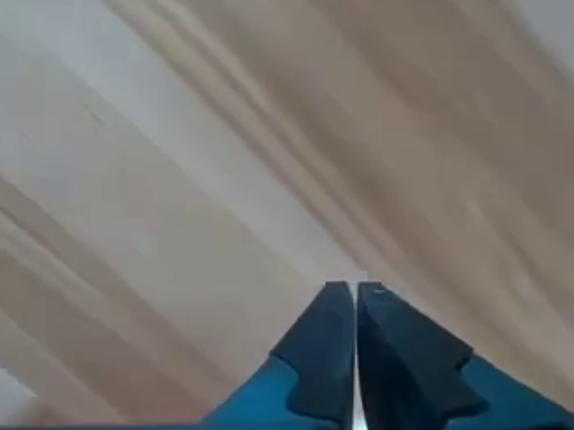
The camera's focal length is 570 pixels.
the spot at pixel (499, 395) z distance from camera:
62mm
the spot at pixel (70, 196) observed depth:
143mm
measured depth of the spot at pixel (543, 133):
121mm
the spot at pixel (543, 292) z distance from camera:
135mm
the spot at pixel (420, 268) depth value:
137mm
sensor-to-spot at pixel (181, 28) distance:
123mm
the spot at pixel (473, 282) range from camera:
137mm
